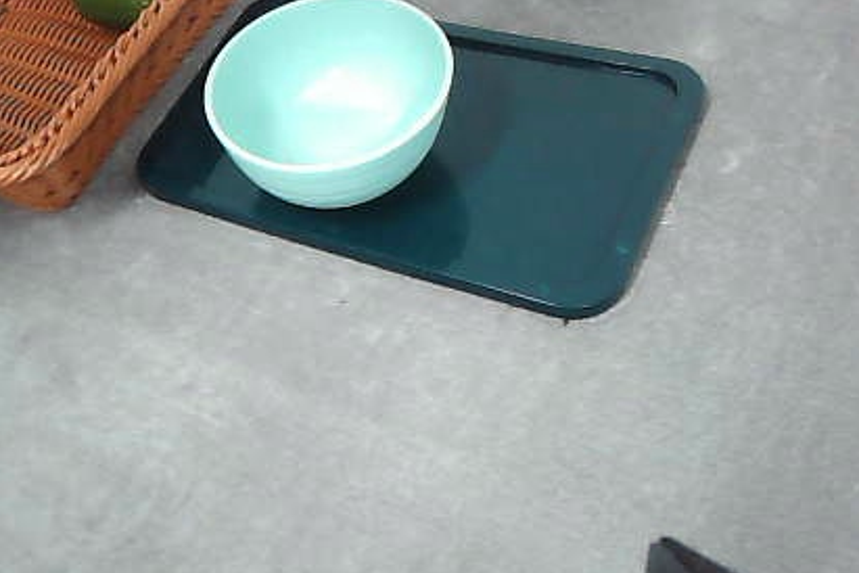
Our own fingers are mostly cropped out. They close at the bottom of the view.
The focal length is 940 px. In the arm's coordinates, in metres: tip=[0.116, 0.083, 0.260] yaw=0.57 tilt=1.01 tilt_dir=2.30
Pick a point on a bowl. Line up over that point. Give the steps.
Bowl: pixel (329, 95)
Going straight down, the gripper lands: below the picture
Error right in the picture ~ -0.038 m
Error up in the picture ~ 0.354 m
Picture right, in the arm's axes = (cos(yaw), sin(yaw)) = (cos(0.57), sin(0.57)) = (0.842, 0.540)
Picture up, in the arm's axes = (-sin(yaw), cos(yaw)) = (-0.540, 0.842)
Move = error right * picture right + error up * picture up = -0.038 * (0.842, 0.540) + 0.354 * (-0.540, 0.842) = (-0.223, 0.278) m
Goal = tip + move = (0.116, 0.083) + (-0.223, 0.278) = (-0.107, 0.361) m
Length of the move = sqrt((-0.223)**2 + 0.278**2) = 0.356 m
Lined up already (within 0.02 m)? 0.356 >= 0.02, so no
